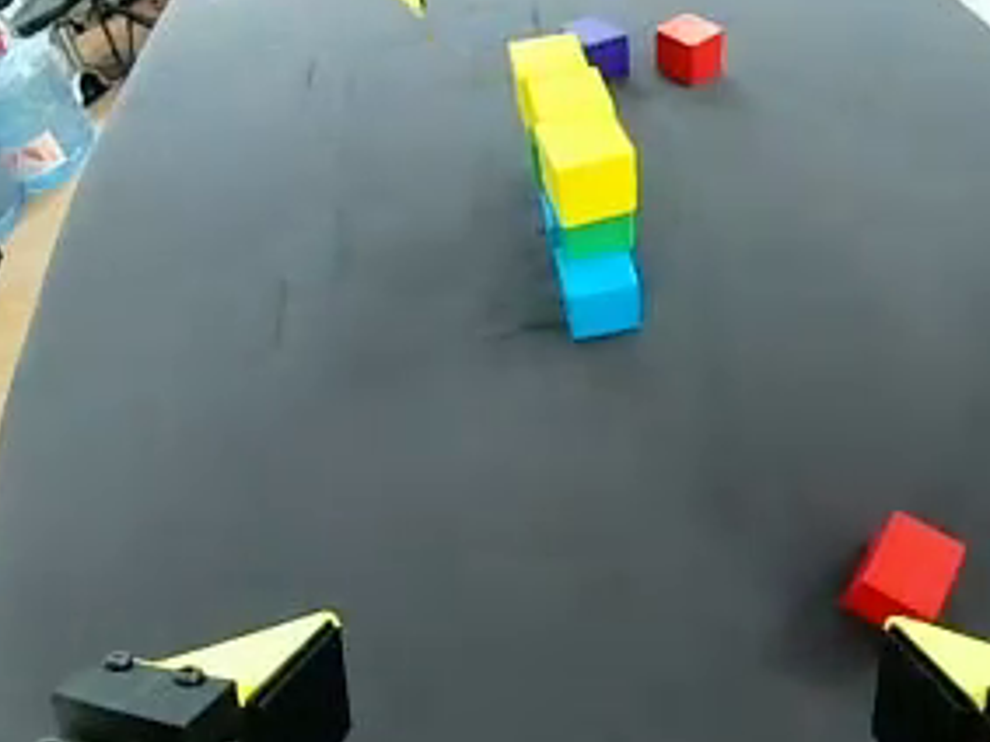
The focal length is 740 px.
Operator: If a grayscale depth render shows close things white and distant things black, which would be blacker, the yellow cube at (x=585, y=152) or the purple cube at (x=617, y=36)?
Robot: the purple cube
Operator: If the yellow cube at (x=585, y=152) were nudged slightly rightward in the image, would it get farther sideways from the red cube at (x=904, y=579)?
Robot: no
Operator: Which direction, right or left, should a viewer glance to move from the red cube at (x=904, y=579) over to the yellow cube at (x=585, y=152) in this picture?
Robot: left
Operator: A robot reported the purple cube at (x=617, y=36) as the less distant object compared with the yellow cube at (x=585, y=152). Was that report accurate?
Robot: no
